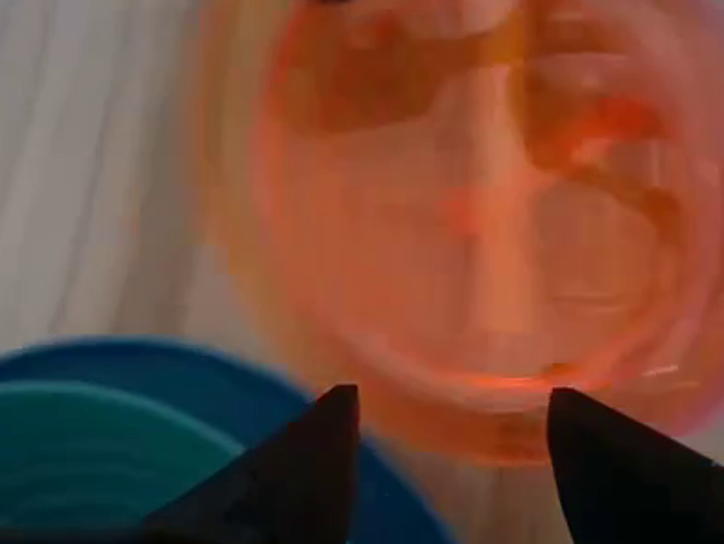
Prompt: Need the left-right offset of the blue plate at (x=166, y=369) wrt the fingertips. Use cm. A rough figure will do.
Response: left 8

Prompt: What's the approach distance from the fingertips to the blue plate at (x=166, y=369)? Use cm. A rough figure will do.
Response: 6

